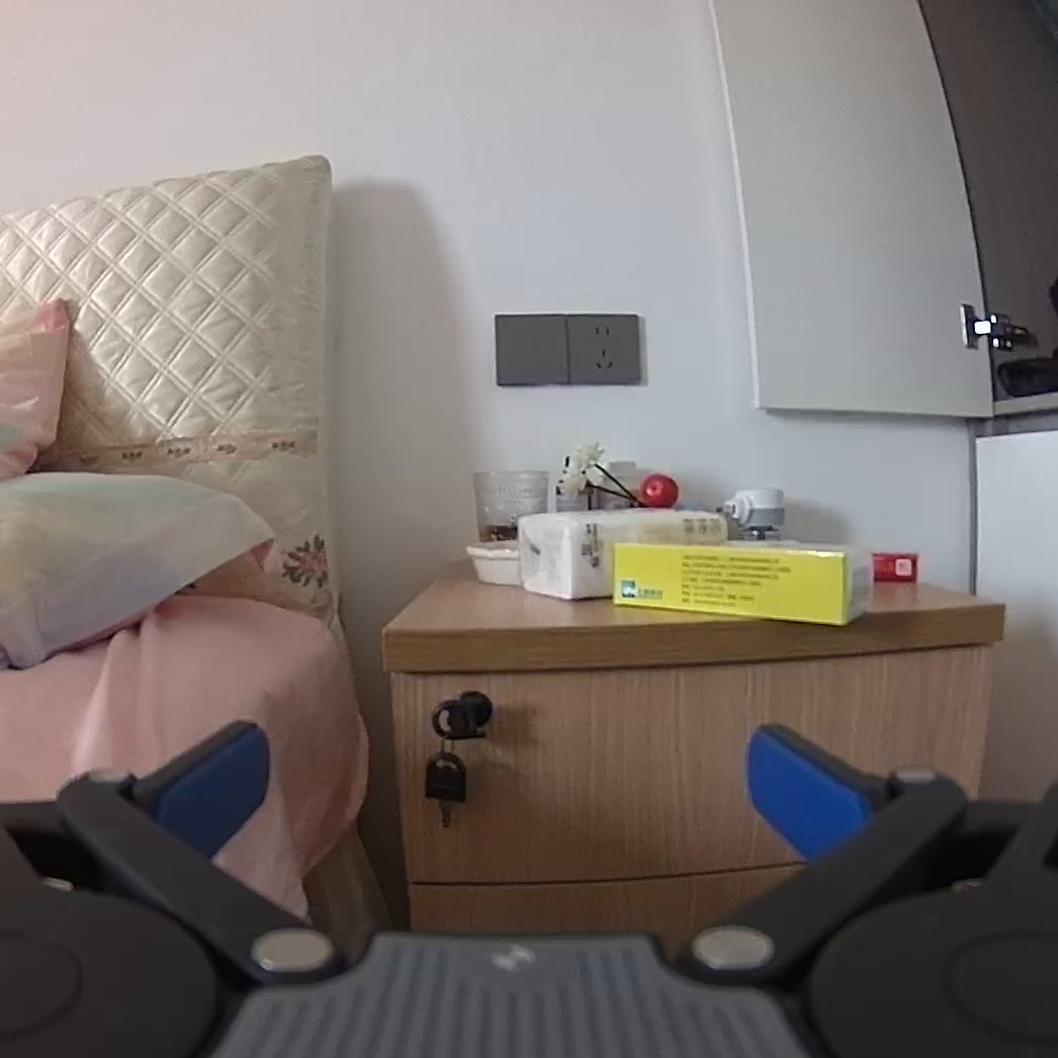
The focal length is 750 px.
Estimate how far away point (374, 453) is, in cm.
85.7
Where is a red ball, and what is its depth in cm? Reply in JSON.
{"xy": [656, 491], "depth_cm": 59.4}
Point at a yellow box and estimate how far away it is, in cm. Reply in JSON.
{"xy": [786, 582], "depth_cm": 40.7}
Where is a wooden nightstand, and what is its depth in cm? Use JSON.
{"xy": [606, 815], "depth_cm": 43.9}
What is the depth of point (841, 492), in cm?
88.4
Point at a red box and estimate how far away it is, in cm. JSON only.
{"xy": [892, 568], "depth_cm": 54.7}
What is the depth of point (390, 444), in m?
0.858
